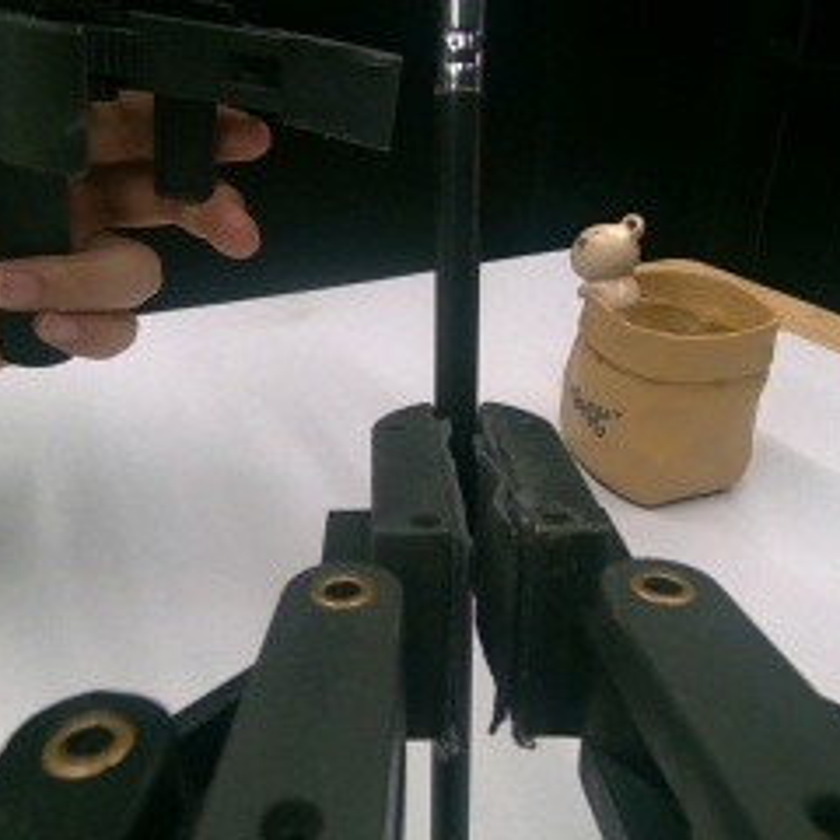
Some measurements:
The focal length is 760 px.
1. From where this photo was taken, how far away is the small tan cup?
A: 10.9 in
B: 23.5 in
A
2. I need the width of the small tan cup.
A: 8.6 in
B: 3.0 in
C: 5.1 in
B
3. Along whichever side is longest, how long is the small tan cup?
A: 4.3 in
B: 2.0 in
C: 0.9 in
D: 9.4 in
A
